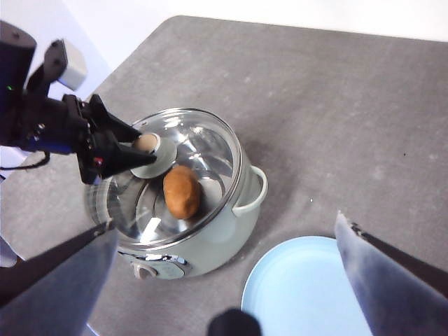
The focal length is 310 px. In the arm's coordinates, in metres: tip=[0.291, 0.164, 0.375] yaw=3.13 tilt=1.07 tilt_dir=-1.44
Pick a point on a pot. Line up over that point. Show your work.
Pot: at (164, 246)
Going straight down, the gripper lands: below the picture
Gap right in the picture: about -0.139 m
Gap up in the picture: about 0.108 m
Picture right, in the arm's axes = (cos(yaw), sin(yaw)) = (cos(3.13), sin(3.13)) = (-1.000, 0.012)
Picture up, in the arm's axes = (-sin(yaw), cos(yaw)) = (-0.012, -1.000)
Move = gap right * picture right + gap up * picture up = -0.139 * (-1.000, 0.012) + 0.108 * (-0.012, -1.000) = (0.138, -0.110) m
Target = tip + move = (0.291, 0.164) + (0.138, -0.110) = (0.429, 0.054) m
Distance to move = sqrt(0.138^2 + (-0.110)^2) = 0.176 m
Lined up before the move (within 0.02 m)? 0.176 >= 0.02, so no
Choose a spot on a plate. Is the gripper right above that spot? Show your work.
Plate: at (297, 293)
Going straight down, the gripper lands: below the picture
Gap right in the picture: about 0.014 m
Gap up in the picture: about 0.079 m
Picture right, in the arm's axes = (cos(yaw), sin(yaw)) = (cos(3.13), sin(3.13)) = (-1.000, 0.012)
Picture up, in the arm's axes = (-sin(yaw), cos(yaw)) = (-0.012, -1.000)
Move = gap right * picture right + gap up * picture up = 0.014 * (-1.000, 0.012) + 0.079 * (-0.012, -1.000) = (-0.015, -0.079) m
Target = tip + move = (0.291, 0.164) + (-0.015, -0.079) = (0.276, 0.085) m
Distance to move = sqrt((-0.015)^2 + (-0.079)^2) = 0.080 m
Lined up (within 0.02 m)? 0.080 >= 0.02, so no
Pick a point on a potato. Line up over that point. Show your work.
Potato: at (180, 185)
Going straight down, the gripper lands: below the picture
Gap right in the picture: about -0.137 m
Gap up in the picture: about 0.217 m
Picture right, in the arm's axes = (cos(yaw), sin(yaw)) = (cos(3.13), sin(3.13)) = (-1.000, 0.012)
Picture up, in the arm's axes = (-sin(yaw), cos(yaw)) = (-0.012, -1.000)
Move = gap right * picture right + gap up * picture up = -0.137 * (-1.000, 0.012) + 0.217 * (-0.012, -1.000) = (0.134, -0.219) m
Target = tip + move = (0.291, 0.164) + (0.134, -0.219) = (0.425, -0.055) m
Distance to move = sqrt(0.134^2 + (-0.219)^2) = 0.257 m
Lined up before the move (within 0.02 m)? 0.257 >= 0.02, so no
